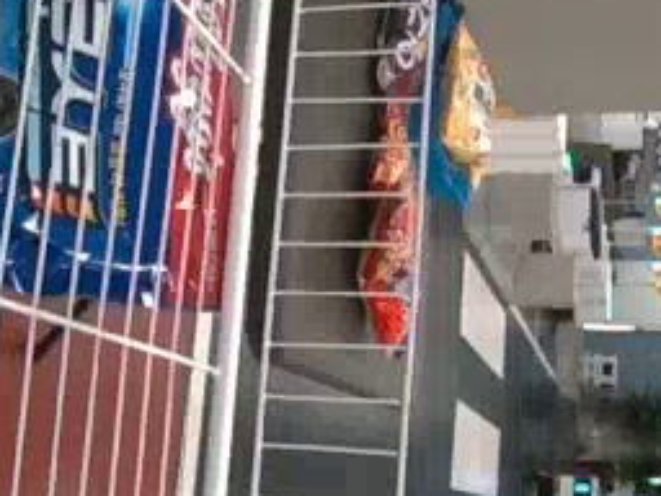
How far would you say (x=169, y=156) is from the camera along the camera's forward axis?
52.0cm

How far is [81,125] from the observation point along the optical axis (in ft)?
1.601

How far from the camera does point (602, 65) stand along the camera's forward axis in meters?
2.122

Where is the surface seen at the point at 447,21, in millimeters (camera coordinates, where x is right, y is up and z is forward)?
(176, 336, 1548)

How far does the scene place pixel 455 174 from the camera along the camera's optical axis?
165.4 cm

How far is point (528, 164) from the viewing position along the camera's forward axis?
8.679 feet

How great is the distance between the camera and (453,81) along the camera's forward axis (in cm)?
153.3

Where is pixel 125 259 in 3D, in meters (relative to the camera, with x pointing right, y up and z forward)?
(-0.101, -0.006, 0.507)

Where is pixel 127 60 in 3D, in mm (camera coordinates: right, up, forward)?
(-97, 89, 498)

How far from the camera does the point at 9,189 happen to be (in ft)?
1.534

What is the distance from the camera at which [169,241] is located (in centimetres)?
52.6

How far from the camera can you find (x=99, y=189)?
496 mm
